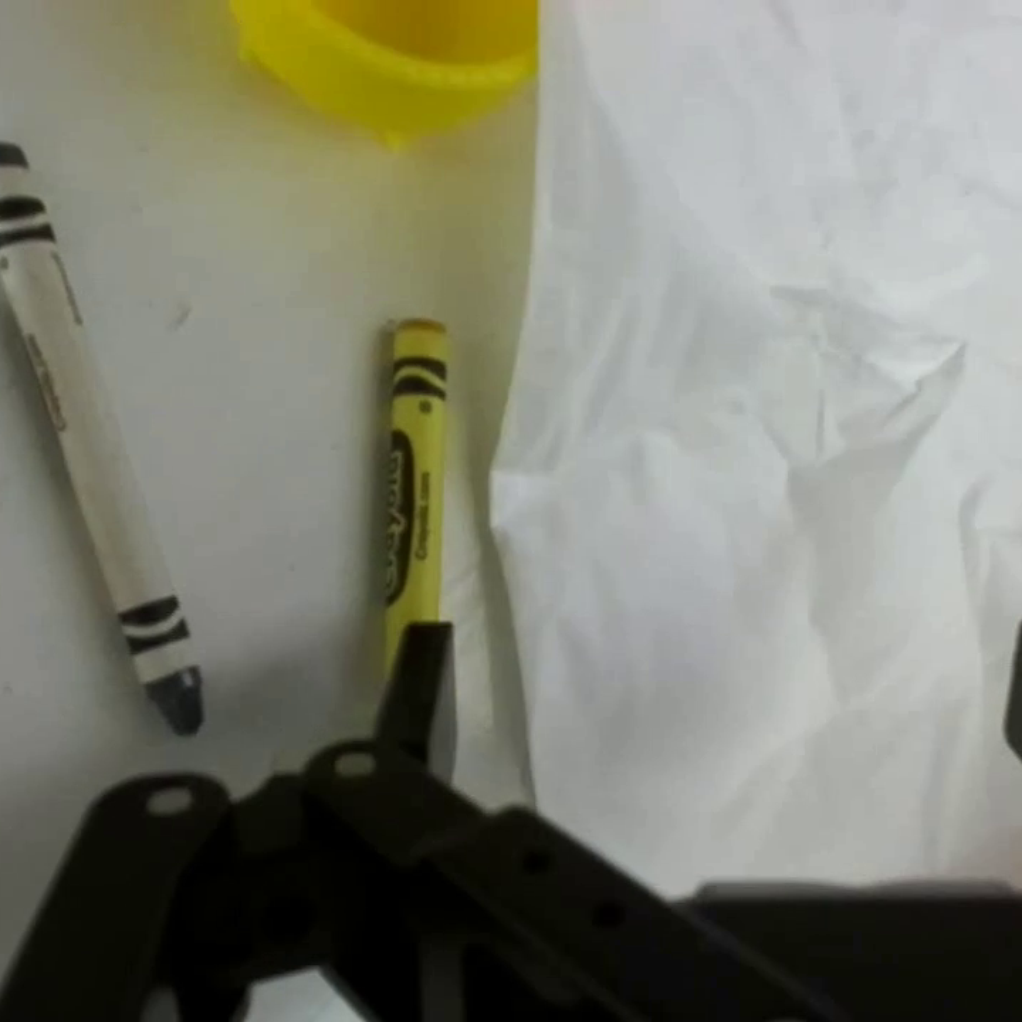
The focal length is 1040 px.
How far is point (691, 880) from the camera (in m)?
0.187
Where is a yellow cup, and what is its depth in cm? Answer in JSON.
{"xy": [399, 66], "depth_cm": 14.8}
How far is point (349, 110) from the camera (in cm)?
16.2
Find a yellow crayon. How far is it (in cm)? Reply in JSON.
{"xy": [418, 338], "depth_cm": 17.4}
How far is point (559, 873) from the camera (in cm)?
9.0
